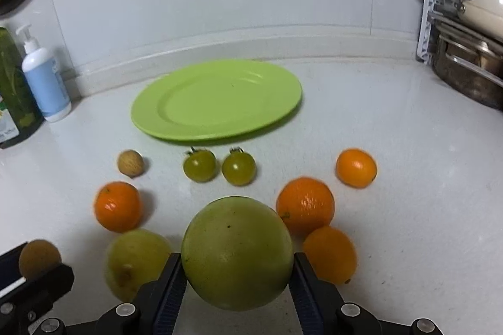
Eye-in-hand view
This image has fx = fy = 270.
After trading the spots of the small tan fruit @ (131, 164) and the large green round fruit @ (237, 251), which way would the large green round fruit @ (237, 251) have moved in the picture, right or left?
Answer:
Left
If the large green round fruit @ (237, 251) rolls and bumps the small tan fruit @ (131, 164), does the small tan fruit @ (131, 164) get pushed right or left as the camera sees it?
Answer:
Left
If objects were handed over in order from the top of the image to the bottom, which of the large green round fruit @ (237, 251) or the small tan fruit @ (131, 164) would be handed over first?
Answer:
The small tan fruit
